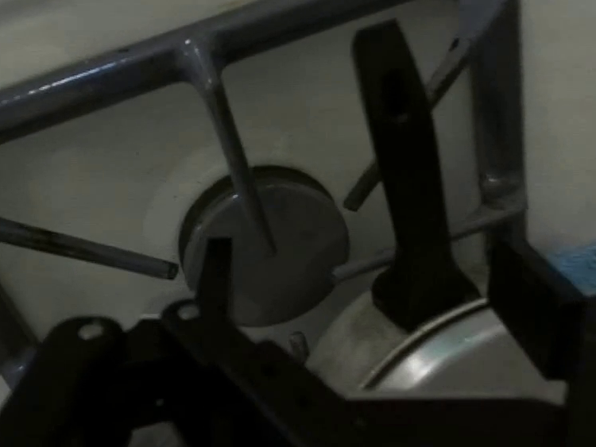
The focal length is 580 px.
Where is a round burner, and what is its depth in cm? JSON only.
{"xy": [281, 283], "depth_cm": 28.6}
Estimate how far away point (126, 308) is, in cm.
29.7
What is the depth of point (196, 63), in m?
0.220
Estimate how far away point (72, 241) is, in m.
0.223
